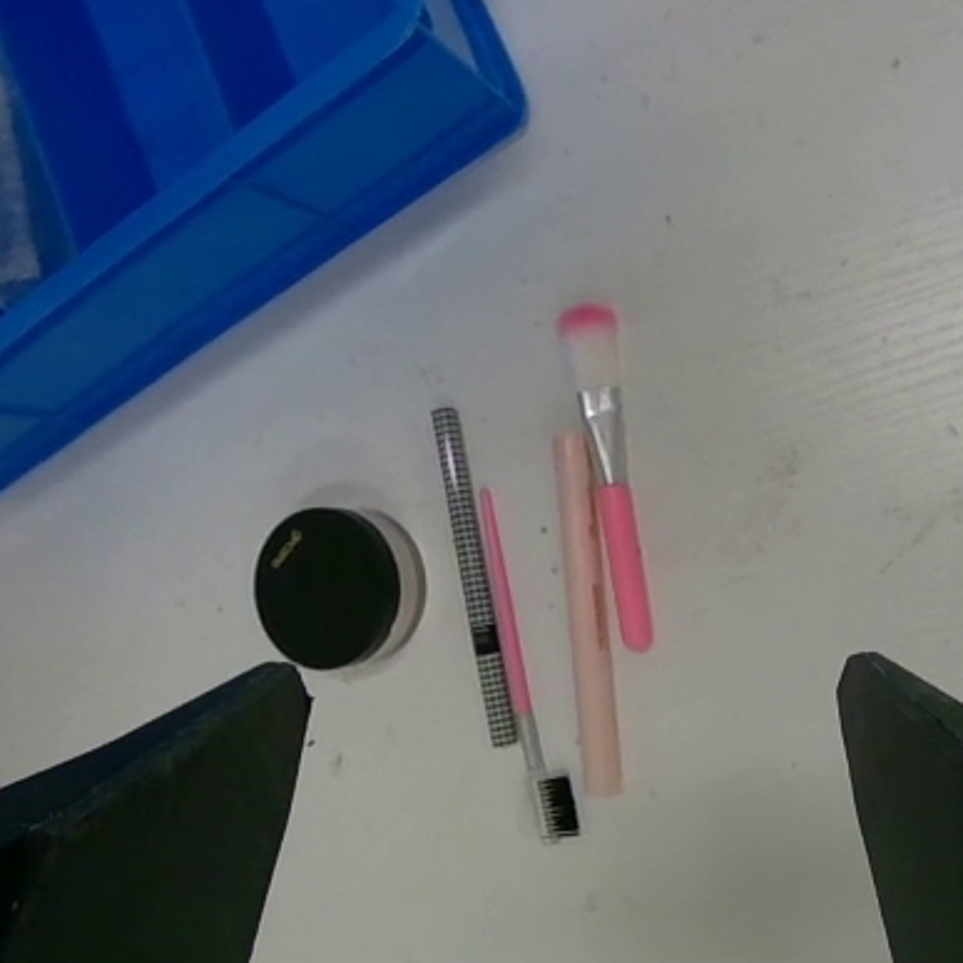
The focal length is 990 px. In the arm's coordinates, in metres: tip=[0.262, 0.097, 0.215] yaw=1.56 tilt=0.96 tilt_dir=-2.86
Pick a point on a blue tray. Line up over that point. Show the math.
Blue tray: pixel (376, 51)
Spot straight below the gripper: (819, 620)
Offset right in the image ≈ -0.108 m
Offset up in the image ≈ 0.172 m
Image right, in the arm's axes = (cos(yaw), sin(yaw)) = (cos(1.56), sin(1.56)) = (0.011, 1.000)
Image up, in the arm's axes = (-sin(yaw), cos(yaw)) = (-1.000, 0.011)
Move = offset right * image right + offset up * image up = -0.108 * (0.011, 1.000) + 0.172 * (-1.000, 0.011) = (-0.173, -0.106) m
Goal = tip + move = (0.262, 0.097) + (-0.173, -0.106) = (0.089, -0.009) m
Length of the move = sqrt((-0.173)^2 + (-0.106)^2) = 0.203 m
Lined up before the move (within 0.02 m)? 0.203 >= 0.02, so no
